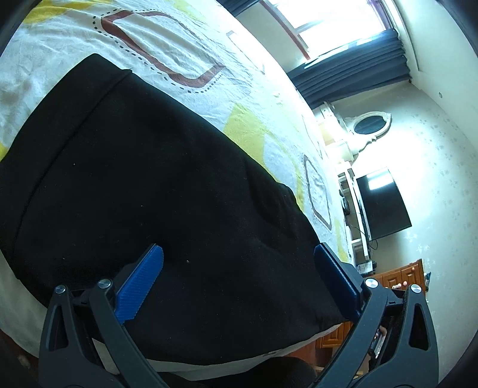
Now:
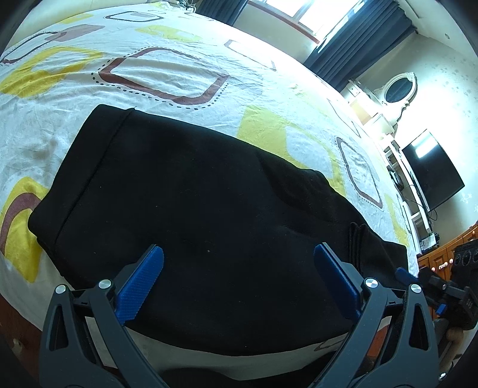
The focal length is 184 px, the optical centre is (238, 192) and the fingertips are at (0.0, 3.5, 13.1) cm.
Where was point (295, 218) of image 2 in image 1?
[267, 231]
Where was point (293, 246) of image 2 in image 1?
[264, 259]
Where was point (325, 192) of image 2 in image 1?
[293, 209]
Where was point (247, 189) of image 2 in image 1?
[231, 195]
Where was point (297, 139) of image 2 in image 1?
[272, 150]
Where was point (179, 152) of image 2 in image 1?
[172, 137]
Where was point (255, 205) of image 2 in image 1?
[236, 213]
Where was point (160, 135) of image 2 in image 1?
[155, 110]
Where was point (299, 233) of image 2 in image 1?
[269, 247]
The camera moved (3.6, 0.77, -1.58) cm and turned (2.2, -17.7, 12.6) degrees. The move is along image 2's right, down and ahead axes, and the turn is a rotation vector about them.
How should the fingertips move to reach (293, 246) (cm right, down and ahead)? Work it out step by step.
Same point in image 1: (264, 259)
Lens distortion: small
Corrected for the turn = (264, 259) rotated by (-2.2, 17.7, -12.6) degrees = (345, 260)
Shift in x = 345 - 293 = 52 px
Pixels from centre = 345 - 238 = 107 px
Depth = (focal length * move right - pixels from centre * move ahead) / shift = (184 * 3.6 - 107 * (-1.58)) / 52 = (662.4 - (-169.06)) / 52 = 831.46 / 52 = 16.0 cm
Right of the camera ≈ 5.1 cm
Down from the camera ≈ 5.0 cm
Offset = (right, down, depth) - fingertips = (5.1, 5.0, 16.0) - (0.0, 3.5, 13.1) = (5.1, 1.5, 2.9) cm
Between the fingers? no
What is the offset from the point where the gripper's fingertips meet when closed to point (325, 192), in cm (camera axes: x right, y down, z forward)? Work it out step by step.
Same point in image 1: (293, 209)
Lens distortion: too large to triangulate
Depth ≈ 24.0 cm
Right of the camera ≈ 12.2 cm
Down from the camera ≈ 0.1 cm
Offset = (right, down, depth) - fingertips = (12.2, 0.1, 24.0) - (0.0, 3.5, 13.1) = (12.2, -3.4, 10.9) cm
Between the fingers? no
